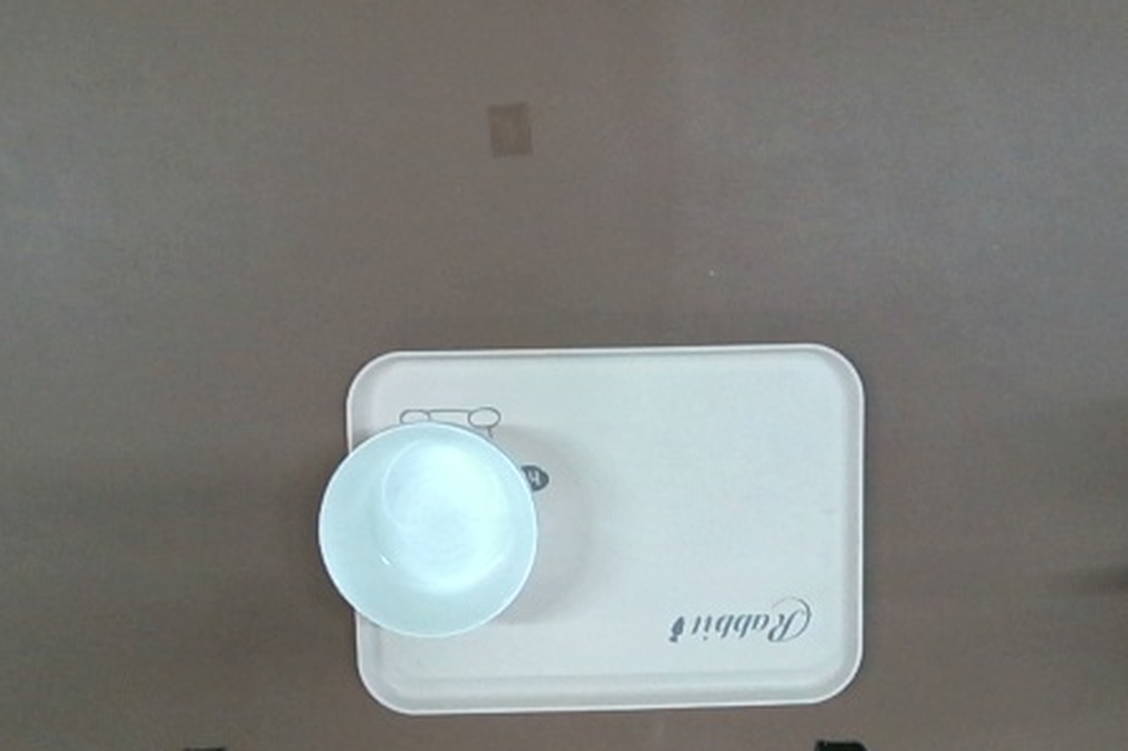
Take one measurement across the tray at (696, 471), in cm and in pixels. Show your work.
Real size ≈ 22.0 cm
Edges: (605, 349), (612, 708)
Size in the image = sqrt((612 - 605)^2 + (708 - 349)^2) = 359 px
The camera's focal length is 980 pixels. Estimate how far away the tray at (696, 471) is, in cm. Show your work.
Distance = focal length * real size / size in the image = 980 * 22.0 / 359 = 60.1 cm
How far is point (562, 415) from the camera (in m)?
0.586
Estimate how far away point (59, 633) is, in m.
0.593
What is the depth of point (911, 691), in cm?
60.6
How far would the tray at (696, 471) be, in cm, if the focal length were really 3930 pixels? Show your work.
Distance = focal length * real size / size in the image = 3930 * 22.0 / 359 = 240.8 cm
